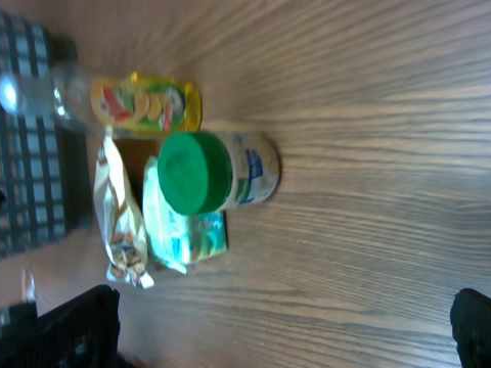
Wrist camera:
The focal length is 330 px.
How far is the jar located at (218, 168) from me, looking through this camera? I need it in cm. The camera is 24.4 cm from the jar located at (218, 168).
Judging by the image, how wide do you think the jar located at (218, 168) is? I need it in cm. 5.9 cm
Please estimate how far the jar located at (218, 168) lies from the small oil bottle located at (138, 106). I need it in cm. Looks like 12.3 cm.
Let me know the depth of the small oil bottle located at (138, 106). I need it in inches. Approximately 12.1 in.
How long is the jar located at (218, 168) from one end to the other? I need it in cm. 10.0 cm.
